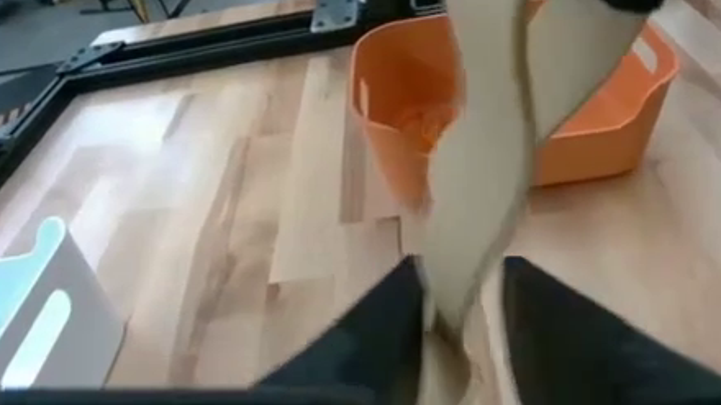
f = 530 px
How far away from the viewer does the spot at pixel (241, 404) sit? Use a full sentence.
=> The spot at pixel (241, 404) sits 3.6 cm from the camera.
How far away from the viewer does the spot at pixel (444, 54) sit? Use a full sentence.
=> The spot at pixel (444, 54) sits 41.6 cm from the camera.
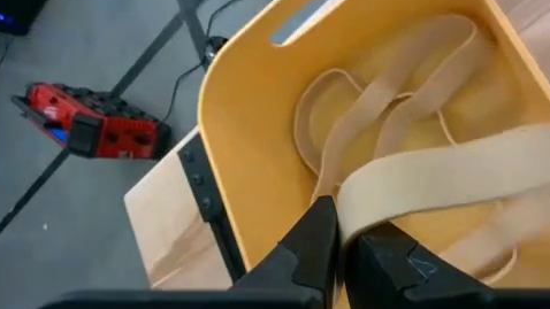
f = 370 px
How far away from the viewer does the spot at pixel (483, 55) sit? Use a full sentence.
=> The spot at pixel (483, 55) sits 17.6 cm from the camera.
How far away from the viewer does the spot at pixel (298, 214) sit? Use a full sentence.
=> The spot at pixel (298, 214) sits 20.5 cm from the camera.
